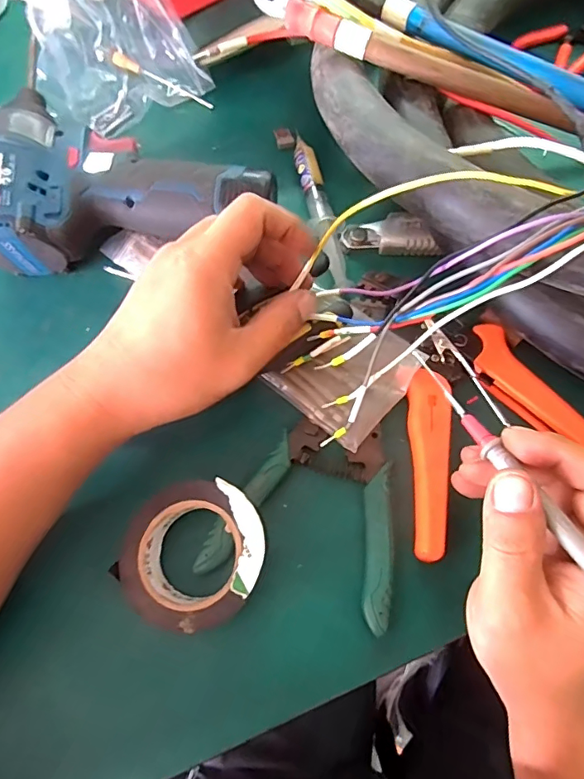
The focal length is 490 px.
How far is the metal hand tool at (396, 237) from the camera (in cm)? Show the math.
Edges: (339, 236), (434, 239)
Actual span parallel to the image plane ~ 6.8 cm
Span in pixels = sqrt((434 - 339)**2 + (239 - 236)**2) = 95 px
Distance from the camera = focal length * actual span / span in pixels = 490 * 6.8 / 95 = 35.1 cm
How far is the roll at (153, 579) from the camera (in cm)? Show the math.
Edges: (190, 481), (190, 634)
Actual span parallel to the image plane ~ 7.8 cm
Span in pixels = 634 - 481 = 153 px
Distance from the camera = focal length * actual span / span in pixels = 490 * 7.8 / 153 = 25.0 cm
